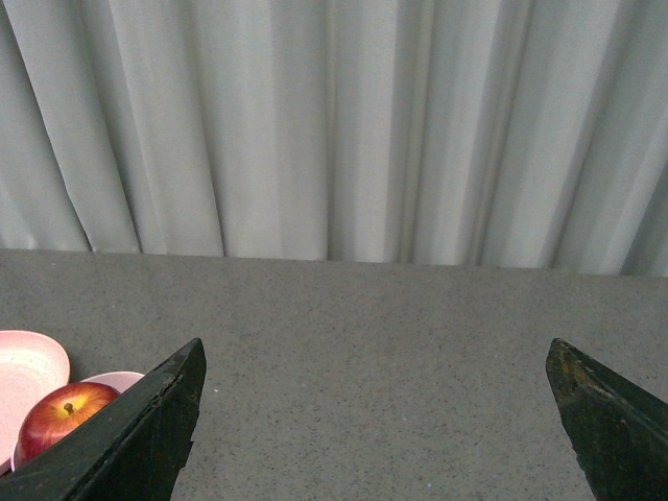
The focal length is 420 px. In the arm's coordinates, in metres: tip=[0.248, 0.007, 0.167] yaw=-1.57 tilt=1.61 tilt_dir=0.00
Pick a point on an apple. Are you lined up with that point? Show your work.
Apple: pixel (57, 418)
Where the gripper would land, going straight down: below the image
Error right in the image ~ -0.223 m
Error up in the image ~ 0.142 m
Image right, in the arm's axes = (cos(yaw), sin(yaw)) = (cos(-1.57), sin(-1.57)) = (0.001, -1.000)
Image up, in the arm's axes = (-sin(yaw), cos(yaw)) = (1.000, 0.001)
Move = error right * image right + error up * image up = -0.223 * (0.001, -1.000) + 0.142 * (1.000, 0.001) = (0.142, 0.223) m
Goal = tip + move = (0.248, 0.007) + (0.142, 0.223) = (0.390, 0.230) m
Length of the move = sqrt(0.142**2 + 0.223**2) = 0.264 m
Lined up (within 0.02 m)? 0.264 >= 0.02, so no
